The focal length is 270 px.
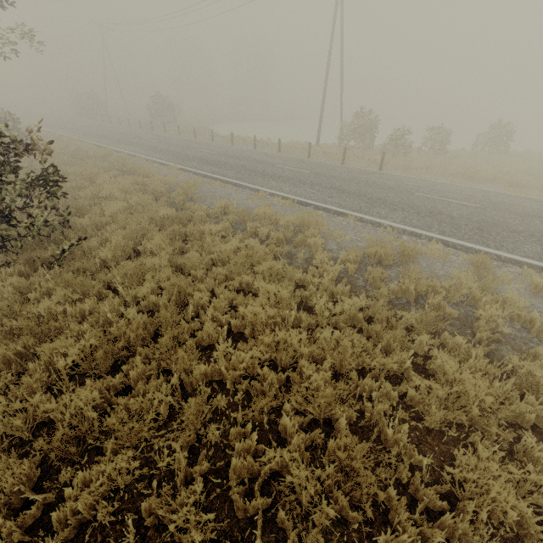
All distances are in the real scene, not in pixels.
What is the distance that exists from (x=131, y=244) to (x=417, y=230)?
8109 mm

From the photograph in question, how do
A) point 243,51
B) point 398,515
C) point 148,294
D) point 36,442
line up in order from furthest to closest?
point 243,51 → point 148,294 → point 36,442 → point 398,515

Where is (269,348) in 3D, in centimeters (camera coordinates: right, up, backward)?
(-3, -117, -414)

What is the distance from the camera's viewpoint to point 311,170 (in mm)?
14336

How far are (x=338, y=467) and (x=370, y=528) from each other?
568 mm

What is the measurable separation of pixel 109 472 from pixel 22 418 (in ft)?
4.74

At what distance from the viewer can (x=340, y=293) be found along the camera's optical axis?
18.3ft

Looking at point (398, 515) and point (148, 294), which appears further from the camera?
point (148, 294)

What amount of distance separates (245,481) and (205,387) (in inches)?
58.4

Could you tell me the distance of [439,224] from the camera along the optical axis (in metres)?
8.55

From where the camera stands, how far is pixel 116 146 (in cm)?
1988

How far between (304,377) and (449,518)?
6.48 feet

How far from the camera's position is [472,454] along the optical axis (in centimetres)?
312

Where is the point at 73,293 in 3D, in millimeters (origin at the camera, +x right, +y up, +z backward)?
(-3939, -430, -5398)

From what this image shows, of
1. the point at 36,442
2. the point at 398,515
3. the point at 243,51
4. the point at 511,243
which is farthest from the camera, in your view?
the point at 243,51

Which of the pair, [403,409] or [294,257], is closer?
[403,409]

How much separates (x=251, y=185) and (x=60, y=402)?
10.4 m

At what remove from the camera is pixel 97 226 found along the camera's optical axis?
809 cm

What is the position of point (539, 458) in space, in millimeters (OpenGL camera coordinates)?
(3085, -2156, -3129)

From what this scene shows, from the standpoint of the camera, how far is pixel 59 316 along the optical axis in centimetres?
489

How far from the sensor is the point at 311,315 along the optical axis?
16.5 feet

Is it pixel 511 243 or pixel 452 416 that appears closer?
pixel 452 416

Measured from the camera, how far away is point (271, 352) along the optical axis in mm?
4410
